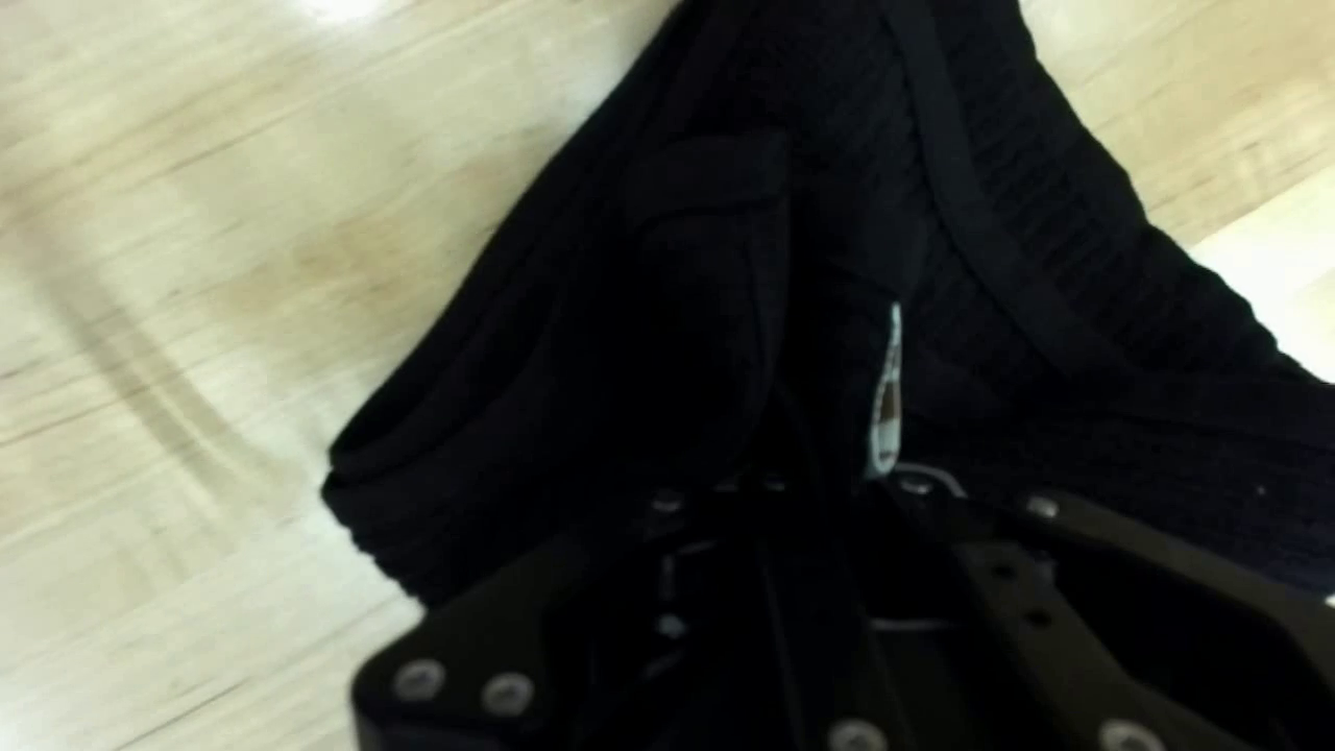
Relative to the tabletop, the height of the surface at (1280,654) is 4.3 inches.
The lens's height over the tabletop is 7.0 inches.
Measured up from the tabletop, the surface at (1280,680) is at 4.4 inches.
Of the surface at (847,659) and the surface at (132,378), the surface at (132,378) is lower.
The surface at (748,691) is 4.0 inches above the tabletop.
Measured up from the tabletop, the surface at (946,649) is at 3.9 inches.
